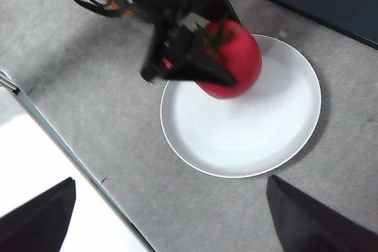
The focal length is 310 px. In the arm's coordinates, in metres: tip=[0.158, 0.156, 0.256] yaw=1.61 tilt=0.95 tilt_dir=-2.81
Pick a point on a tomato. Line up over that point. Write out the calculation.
Tomato: at (236, 62)
Spot straight below the gripper: (260, 251)
Error right in the image ≈ 0.011 m (measured parallel to the ground, though from here the point appears left of the landing spot)
Error up in the image ≈ 0.164 m
Image right, in the arm's axes = (cos(yaw), sin(yaw)) = (cos(1.61), sin(1.61)) = (-0.039, 0.999)
Image up, in the arm's axes = (-sin(yaw), cos(yaw)) = (-0.999, -0.039)
Move = error right * image right + error up * image up = 0.011 * (-0.039, 0.999) + 0.164 * (-0.999, -0.039) = (-0.164, 0.005) m
Target = tip + move = (0.158, 0.156) + (-0.164, 0.005) = (-0.006, 0.161) m
Distance to move = sqrt((-0.164)^2 + 0.005^2) = 0.164 m
Lined up already (within 0.02 m)? 0.164 >= 0.02, so no
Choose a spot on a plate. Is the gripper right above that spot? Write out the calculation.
Plate: at (258, 132)
Spot straight below the gripper: (260, 251)
Error right in the image ≈ 0.016 m
Error up in the image ≈ 0.121 m
Image right, in the arm's axes = (cos(yaw), sin(yaw)) = (cos(1.61), sin(1.61)) = (-0.039, 0.999)
Image up, in the arm's axes = (-sin(yaw), cos(yaw)) = (-0.999, -0.039)
Move = error right * image right + error up * image up = 0.016 * (-0.039, 0.999) + 0.121 * (-0.999, -0.039) = (-0.122, 0.011) m
Target = tip + move = (0.158, 0.156) + (-0.122, 0.011) = (0.036, 0.167) m
Distance to move = sqrt((-0.122)^2 + 0.011^2) = 0.122 m
Lined up (within 0.02 m)? 0.122 >= 0.02, so no
